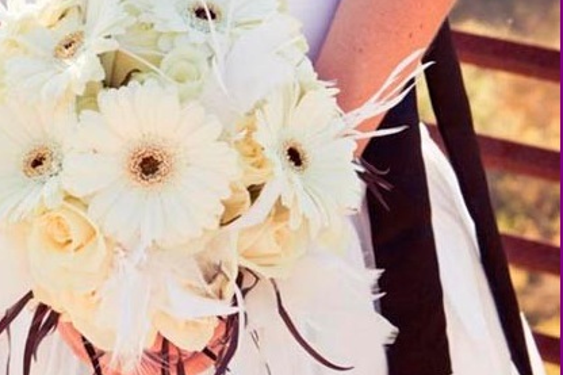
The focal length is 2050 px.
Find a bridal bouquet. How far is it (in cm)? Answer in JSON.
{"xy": [140, 178], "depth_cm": 117.7}
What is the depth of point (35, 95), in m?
1.20
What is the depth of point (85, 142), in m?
1.18
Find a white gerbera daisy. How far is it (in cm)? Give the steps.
Location: (150, 165)
Edge pixels: (84, 113), (218, 222)
Size in pixels = sqrt((218 - 84)**2 + (222 - 113)**2) = 173 px
Real size ~ 9.9 cm
Depth = focal length * real size / size in pixels = 2050 * 9.9 / 173 = 117.3 cm
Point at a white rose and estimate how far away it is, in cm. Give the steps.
Location: (66, 253)
Edge pixels: (58, 310), (71, 201)
Size in pixels = sqrt((71 - 58)**2 + (310 - 201)**2) = 110 px
Real size ~ 6.4 cm
Depth = focal length * real size / size in pixels = 2050 * 6.4 / 110 = 119.3 cm
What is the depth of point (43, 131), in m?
1.21
